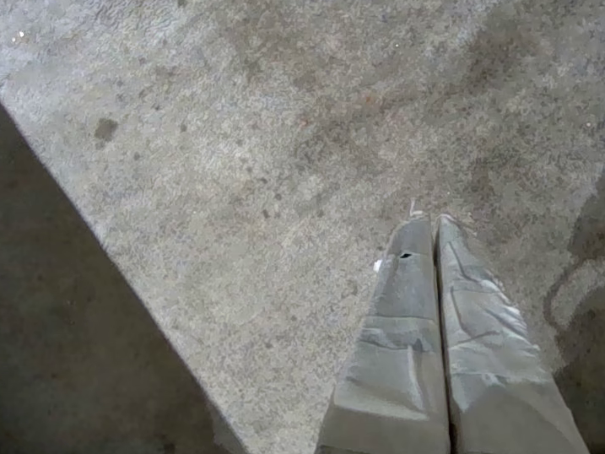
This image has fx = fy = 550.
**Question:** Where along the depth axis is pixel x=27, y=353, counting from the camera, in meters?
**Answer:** Roughly 0.594 m.

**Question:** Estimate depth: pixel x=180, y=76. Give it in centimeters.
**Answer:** It's about 54.1 cm away.

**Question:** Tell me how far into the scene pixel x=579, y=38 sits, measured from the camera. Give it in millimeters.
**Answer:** Close to 474 mm.

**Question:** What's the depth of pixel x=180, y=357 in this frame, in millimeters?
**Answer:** Close to 567 mm.

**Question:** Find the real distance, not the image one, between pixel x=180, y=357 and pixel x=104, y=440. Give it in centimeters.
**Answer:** Estimated: 12.5 cm.

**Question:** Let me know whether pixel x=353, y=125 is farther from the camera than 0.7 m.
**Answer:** no

